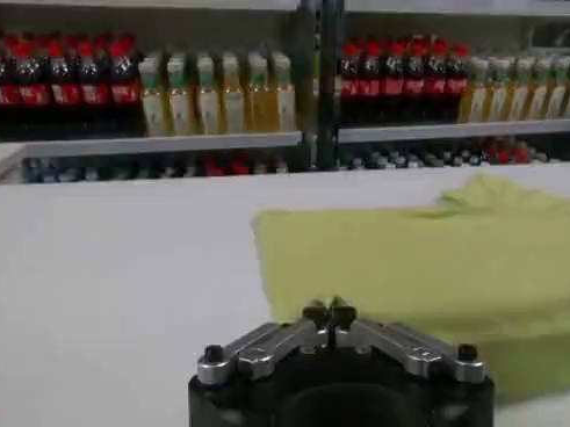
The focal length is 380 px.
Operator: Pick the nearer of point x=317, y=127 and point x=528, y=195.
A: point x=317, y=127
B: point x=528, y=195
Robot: B
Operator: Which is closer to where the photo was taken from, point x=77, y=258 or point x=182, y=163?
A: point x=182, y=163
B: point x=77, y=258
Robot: B
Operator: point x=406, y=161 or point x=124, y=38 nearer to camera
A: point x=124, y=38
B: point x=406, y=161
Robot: A
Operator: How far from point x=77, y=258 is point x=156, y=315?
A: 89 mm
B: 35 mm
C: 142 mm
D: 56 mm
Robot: C
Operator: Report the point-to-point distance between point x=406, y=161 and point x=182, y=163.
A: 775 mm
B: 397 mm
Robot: A
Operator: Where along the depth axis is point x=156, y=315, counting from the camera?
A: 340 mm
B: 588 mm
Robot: A
